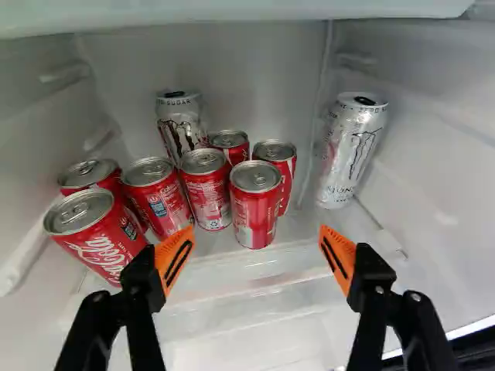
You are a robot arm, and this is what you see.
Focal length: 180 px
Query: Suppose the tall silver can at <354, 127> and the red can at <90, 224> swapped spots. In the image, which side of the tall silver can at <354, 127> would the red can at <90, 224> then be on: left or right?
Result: right
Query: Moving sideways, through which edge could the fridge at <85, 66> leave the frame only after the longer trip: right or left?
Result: right
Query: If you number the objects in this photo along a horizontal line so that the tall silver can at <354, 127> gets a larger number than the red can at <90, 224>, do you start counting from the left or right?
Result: left
